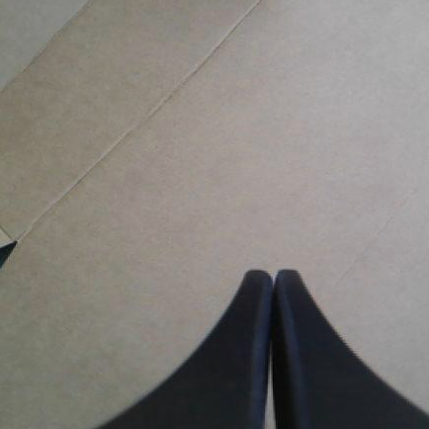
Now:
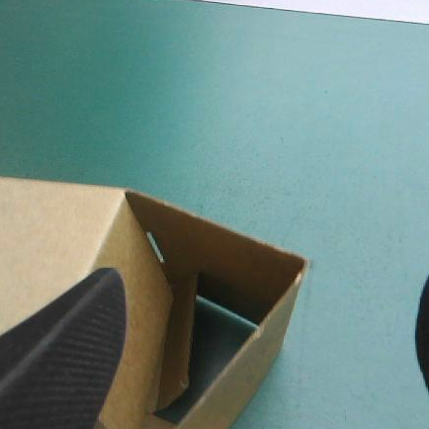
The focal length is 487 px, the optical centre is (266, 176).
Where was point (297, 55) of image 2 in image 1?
out of view
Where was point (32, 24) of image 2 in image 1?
out of view
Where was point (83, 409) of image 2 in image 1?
on the gripper
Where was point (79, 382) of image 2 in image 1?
on the gripper
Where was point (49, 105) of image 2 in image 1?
out of view
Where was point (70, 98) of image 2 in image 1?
out of view
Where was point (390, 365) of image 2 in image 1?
out of view
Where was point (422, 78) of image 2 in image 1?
out of view
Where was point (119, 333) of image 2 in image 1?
on the gripper
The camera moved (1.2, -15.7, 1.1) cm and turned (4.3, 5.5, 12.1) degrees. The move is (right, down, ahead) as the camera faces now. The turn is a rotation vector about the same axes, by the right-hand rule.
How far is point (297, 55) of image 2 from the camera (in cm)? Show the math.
In image 1: out of view, so can't triangulate
Estimated depth ≈ 60.3 cm
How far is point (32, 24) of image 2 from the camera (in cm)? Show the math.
In image 1: out of view, so can't triangulate
Estimated depth ≈ 60.6 cm
